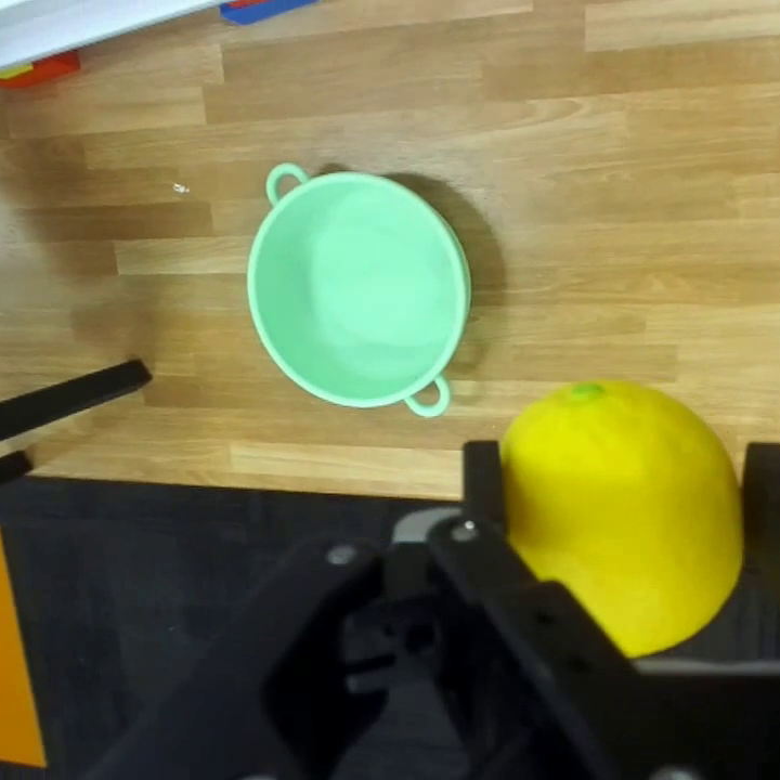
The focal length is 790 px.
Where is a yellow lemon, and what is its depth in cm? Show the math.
Pixel: (621, 485)
Edges: (523, 412), (728, 594)
Apparent span = √((728 − 523)² + (594 − 412)²) = 274 px
Actual span ≈ 5.5 cm
Distance from the camera = focal length × actual span / apparent span = 790 × 5.5 / 274 = 15.9 cm
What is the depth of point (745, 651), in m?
1.383
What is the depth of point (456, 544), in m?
0.121
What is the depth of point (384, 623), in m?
0.114
